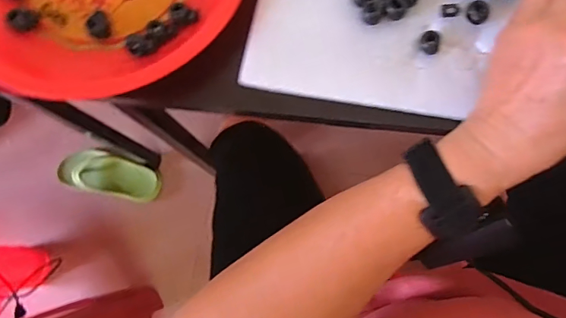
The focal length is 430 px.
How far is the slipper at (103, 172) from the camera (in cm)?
102.6
